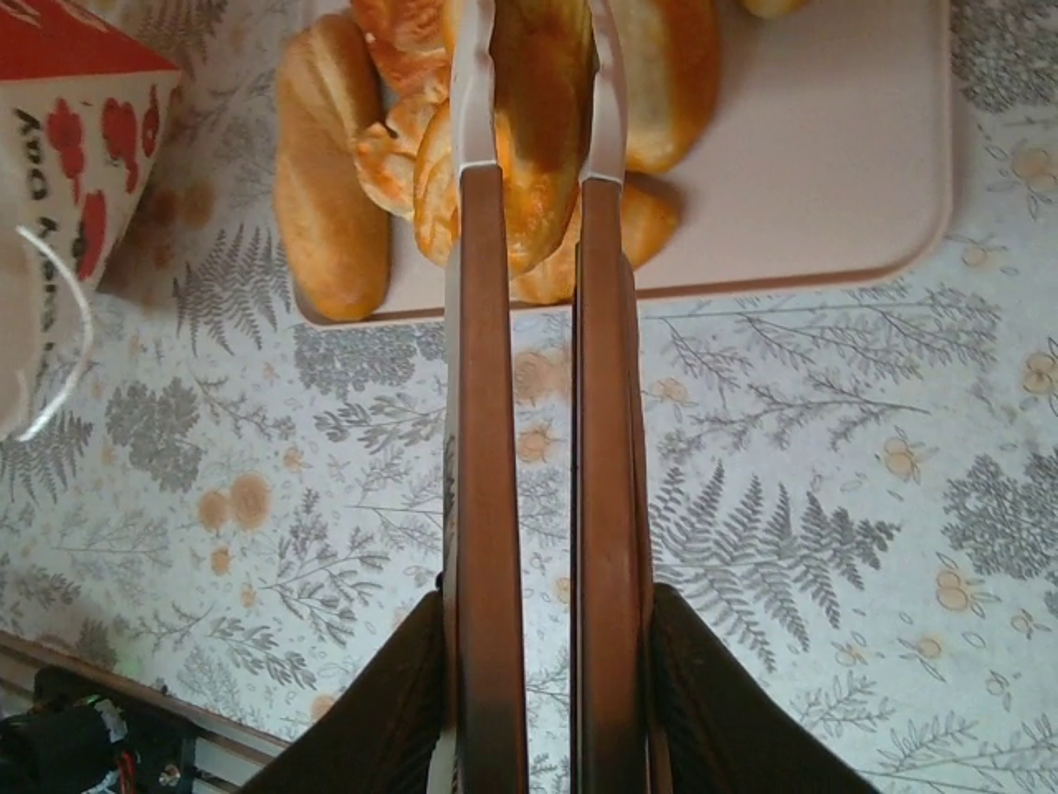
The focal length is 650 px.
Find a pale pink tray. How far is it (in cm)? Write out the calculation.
Location: (817, 177)
Edges: (695, 149), (951, 149)
Size in the image = 951 - 695 = 256 px
Real size ≈ 11.2 cm
Distance = focal length × real size / size in the image = 650 × 11.2 / 256 = 28.4 cm
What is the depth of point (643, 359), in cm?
33.7
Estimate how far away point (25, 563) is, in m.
0.594
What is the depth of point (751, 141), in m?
0.314
